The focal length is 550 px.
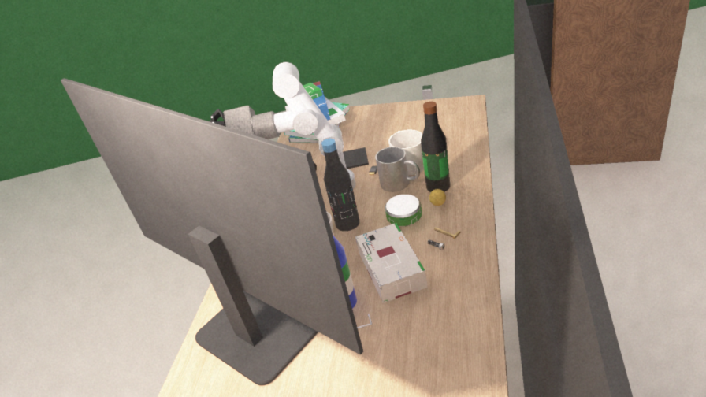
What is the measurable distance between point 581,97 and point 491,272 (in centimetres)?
182.7

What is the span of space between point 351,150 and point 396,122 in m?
0.187

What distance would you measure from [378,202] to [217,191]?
1.985 ft

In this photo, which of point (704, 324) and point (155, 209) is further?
point (704, 324)

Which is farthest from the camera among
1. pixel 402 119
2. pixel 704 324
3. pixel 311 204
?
pixel 704 324

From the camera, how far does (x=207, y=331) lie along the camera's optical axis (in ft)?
3.697

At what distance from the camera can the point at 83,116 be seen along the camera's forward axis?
1.010m

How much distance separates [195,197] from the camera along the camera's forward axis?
900 mm

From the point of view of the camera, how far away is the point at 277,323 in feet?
3.642

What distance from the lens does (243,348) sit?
3.526ft

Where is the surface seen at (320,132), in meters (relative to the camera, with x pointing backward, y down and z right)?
(-1.332, -0.158, -0.078)

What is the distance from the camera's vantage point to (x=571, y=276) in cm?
75.5

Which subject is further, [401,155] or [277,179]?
[401,155]

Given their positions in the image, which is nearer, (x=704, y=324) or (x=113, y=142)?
(x=113, y=142)

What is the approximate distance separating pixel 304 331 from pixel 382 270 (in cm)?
19.5

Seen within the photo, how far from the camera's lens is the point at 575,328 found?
0.743 meters

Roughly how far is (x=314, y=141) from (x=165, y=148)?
0.821m

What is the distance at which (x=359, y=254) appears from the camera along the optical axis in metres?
1.239

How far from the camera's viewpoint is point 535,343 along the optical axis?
138.4 centimetres

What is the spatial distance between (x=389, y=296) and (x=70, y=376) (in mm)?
1868

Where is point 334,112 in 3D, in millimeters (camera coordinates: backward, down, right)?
(-1669, -260, -56)

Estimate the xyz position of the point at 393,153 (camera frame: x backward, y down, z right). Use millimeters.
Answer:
(-1416, -116, 104)

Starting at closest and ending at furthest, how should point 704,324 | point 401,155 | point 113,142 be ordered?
1. point 113,142
2. point 401,155
3. point 704,324
